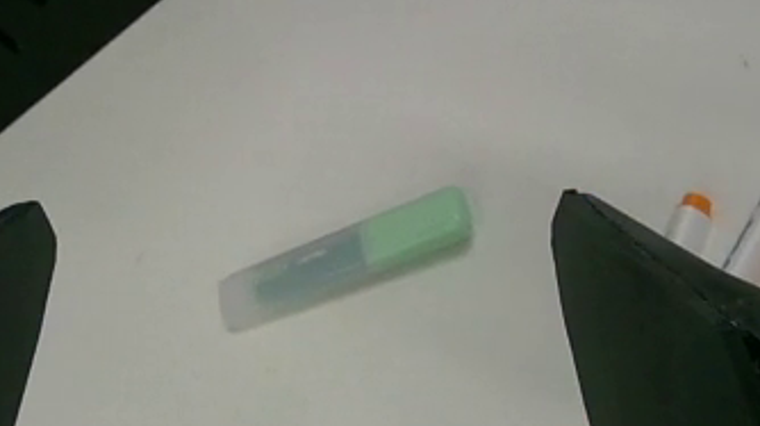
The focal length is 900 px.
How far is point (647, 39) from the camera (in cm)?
36.9
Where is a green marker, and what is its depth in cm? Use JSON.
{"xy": [376, 249], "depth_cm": 36.5}
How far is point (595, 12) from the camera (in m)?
0.39
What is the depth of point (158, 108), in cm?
48.6
